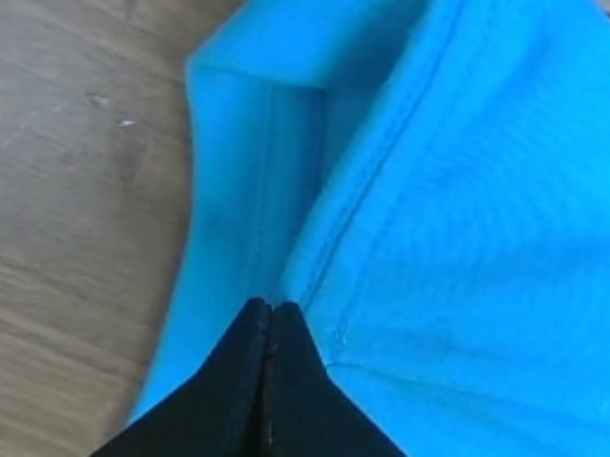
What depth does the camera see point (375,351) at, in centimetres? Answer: 17.7 cm.
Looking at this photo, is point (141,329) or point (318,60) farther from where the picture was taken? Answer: Point (141,329).
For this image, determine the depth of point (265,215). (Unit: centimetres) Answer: 16.5 cm.
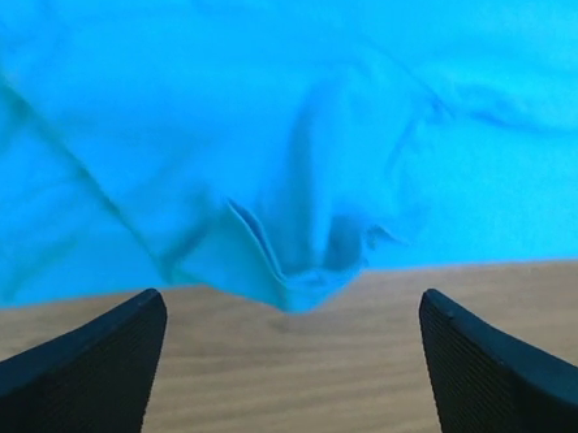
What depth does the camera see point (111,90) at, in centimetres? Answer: 21.6 cm.
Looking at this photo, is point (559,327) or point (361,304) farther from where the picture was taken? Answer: Point (559,327).
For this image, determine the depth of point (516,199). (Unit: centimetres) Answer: 30.3 cm.
